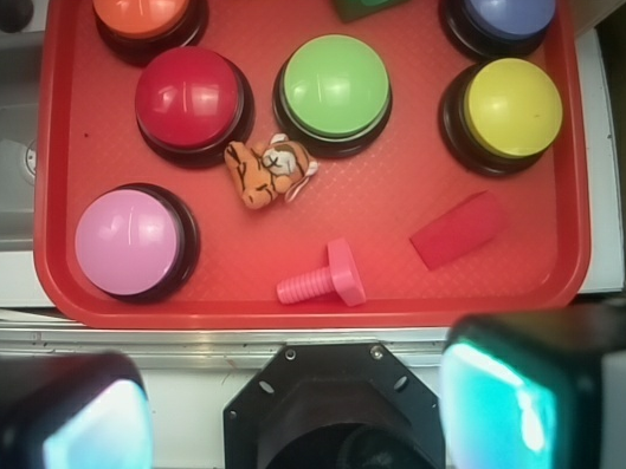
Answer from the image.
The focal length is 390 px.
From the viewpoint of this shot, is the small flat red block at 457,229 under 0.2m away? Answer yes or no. no
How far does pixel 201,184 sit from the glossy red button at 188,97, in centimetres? The distance is about 6.3cm.
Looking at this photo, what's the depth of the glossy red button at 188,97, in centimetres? Looks like 25.2cm.
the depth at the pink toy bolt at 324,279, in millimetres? 262mm, roughly.
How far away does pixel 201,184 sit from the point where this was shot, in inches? It's about 11.3in away.
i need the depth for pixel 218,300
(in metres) 0.283m.
